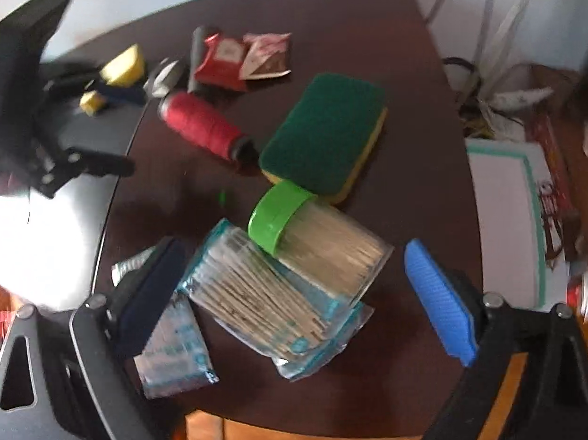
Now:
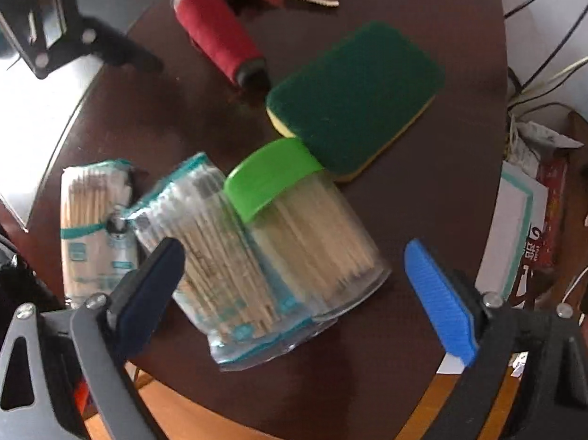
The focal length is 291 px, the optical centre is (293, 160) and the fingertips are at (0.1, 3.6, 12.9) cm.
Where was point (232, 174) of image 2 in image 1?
[249, 225]
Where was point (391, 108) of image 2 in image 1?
[353, 134]
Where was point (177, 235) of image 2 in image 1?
[224, 285]
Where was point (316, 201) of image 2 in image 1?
[317, 220]
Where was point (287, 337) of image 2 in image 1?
[338, 339]
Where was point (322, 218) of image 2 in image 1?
[330, 233]
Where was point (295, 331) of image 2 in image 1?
[343, 331]
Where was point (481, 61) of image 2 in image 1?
[417, 68]
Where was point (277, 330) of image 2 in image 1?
[329, 337]
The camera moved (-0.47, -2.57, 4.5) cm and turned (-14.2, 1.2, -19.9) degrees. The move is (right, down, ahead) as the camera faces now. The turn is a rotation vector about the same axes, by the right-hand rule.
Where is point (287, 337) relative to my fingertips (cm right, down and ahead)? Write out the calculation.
In image 1: (338, 339)
Lens distortion: noticeable, but triangulation still works here
Without the rotation = (338, 339) rotated by (14.2, -1.2, 19.9) degrees = (282, 255)
Shift in y = 255 − 337 = -82 px
Pixels from centre = 255 − 160 = 95 px
Depth = (focal length × move down − pixels from centre × move ahead) / shift = (291 × (-2.57) − 95 × 4.5) / (-82) = (-747.87 − 427.5) / (-82) = -1175.37 / (-82) = 14.3 cm
Right of the camera ≈ -0.3 cm
Down from the camera ≈ 10.1 cm
From the fingertips = (right, down, depth) − fingertips = (-0.3, 10.1, 14.3) − (0.1, 3.6, 12.9) = (-0.4, 6.5, 1.4) cm
Between the fingers? no
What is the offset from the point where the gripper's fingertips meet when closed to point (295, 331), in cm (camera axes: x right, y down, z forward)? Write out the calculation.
In image 1: (343, 331)
Lens distortion: noticeable, but triangulation still works here
Without the rotation = (343, 331) rotated by (14.2, -1.2, 19.9) degrees = (289, 251)
Shift in y = 251 − 331 = -80 px
Pixels from centre = 251 − 160 = 91 px
Depth = (focal length × move down − pixels from centre × move ahead) / shift = (291 × (-2.57) − 91 × 4.5) / (-80) = (-747.87 − 409.5) / (-80) = -1157.37 / (-80) = 14.5 cm
Right of the camera ≈ 0.1 cm
Down from the camera ≈ 9.8 cm
From the fingertips = (right, down, depth) − fingertips = (0.1, 9.8, 14.5) − (0.1, 3.6, 12.9) = (0.0, 6.2, 1.6) cm
Between the fingers? no
